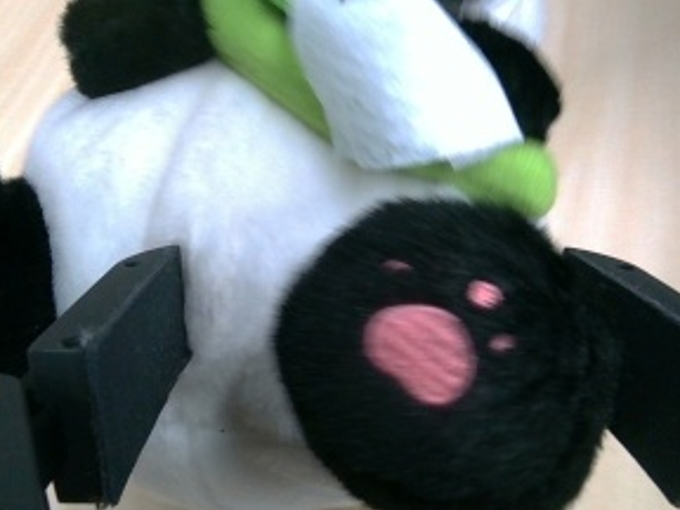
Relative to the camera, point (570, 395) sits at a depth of 62 millimetres.
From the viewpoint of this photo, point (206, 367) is 88 millimetres away.
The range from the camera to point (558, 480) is 61 millimetres.
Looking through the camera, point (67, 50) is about 109 millimetres away.
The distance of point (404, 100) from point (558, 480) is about 59 millimetres.
